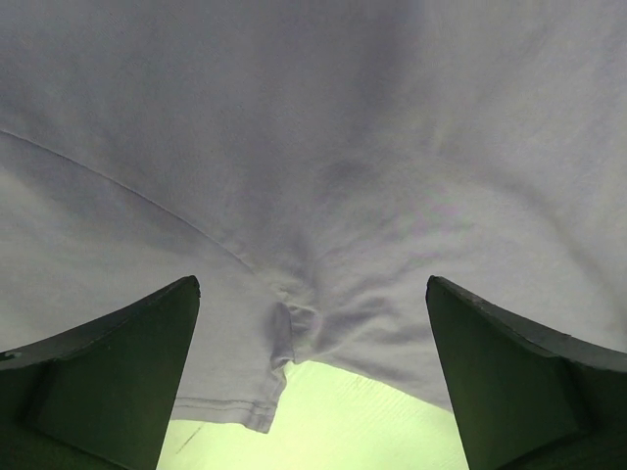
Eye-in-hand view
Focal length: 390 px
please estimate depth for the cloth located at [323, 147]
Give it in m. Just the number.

0.150

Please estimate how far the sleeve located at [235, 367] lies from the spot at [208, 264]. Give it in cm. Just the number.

7.3

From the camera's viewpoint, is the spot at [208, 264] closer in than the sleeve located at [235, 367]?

Yes.

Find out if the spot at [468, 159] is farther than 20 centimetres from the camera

No.

